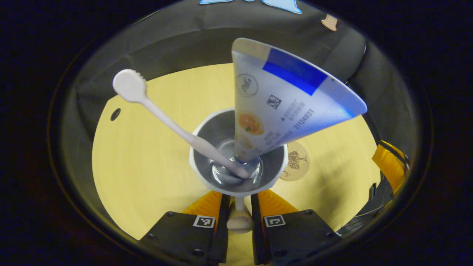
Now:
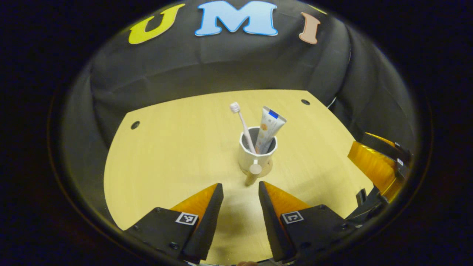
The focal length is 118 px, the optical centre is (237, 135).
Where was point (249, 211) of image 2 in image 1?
hidden
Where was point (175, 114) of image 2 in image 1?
[168, 93]
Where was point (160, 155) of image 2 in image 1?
[155, 157]
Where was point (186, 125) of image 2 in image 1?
[186, 108]
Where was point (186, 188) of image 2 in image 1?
hidden
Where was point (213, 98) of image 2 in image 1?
[217, 71]
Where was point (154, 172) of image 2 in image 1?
[152, 184]
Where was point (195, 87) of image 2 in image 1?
[193, 57]
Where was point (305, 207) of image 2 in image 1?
on the gripper
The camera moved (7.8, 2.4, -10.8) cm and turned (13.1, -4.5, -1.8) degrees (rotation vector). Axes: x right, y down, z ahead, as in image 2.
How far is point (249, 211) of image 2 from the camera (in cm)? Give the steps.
In image 1: hidden, so can't triangulate
Depth ≈ 21.8 cm
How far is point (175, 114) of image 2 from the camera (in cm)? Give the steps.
In image 1: (168, 93)
Lens distortion: too large to triangulate
Depth ≈ 42.7 cm
